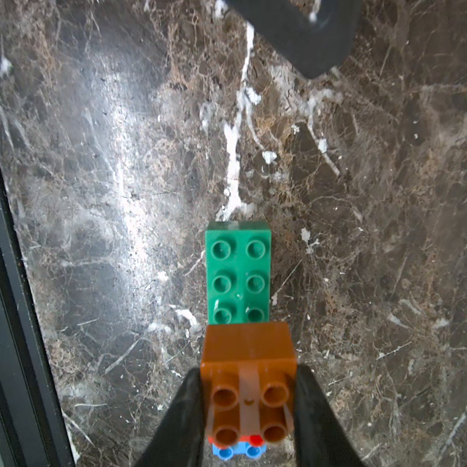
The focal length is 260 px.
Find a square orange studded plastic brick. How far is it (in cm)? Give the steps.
Pixel: (248, 364)
Opposite edges: (203, 386), (294, 381)
Apparent size = √((294 - 203)² + (386 - 381)²) = 91 px
True size ≈ 3.0 cm
Depth = focal length × true size / apparent size = 260 × 3.0 / 91 = 8.6 cm
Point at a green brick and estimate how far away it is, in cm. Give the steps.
Pixel: (237, 242)
Opposite edges: (206, 273), (270, 272)
Apparent size = √((270 - 206)² + (273 - 272)²) = 64 px
True size ≈ 3.1 cm
Depth = focal length × true size / apparent size = 260 × 3.1 / 64 = 12.6 cm
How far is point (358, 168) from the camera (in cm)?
19.6
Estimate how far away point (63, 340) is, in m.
0.22
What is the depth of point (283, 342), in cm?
9.2
